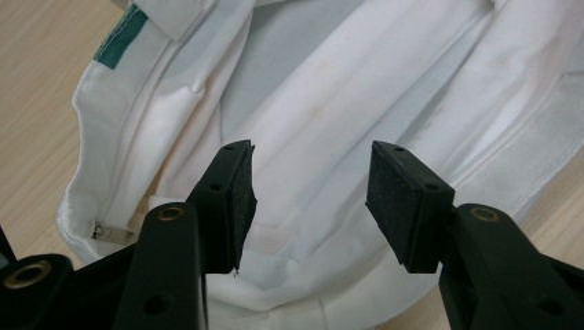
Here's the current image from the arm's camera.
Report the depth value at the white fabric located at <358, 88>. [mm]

196 millimetres

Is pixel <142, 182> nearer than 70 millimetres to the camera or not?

no

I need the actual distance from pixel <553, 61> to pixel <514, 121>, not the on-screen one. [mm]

35 millimetres

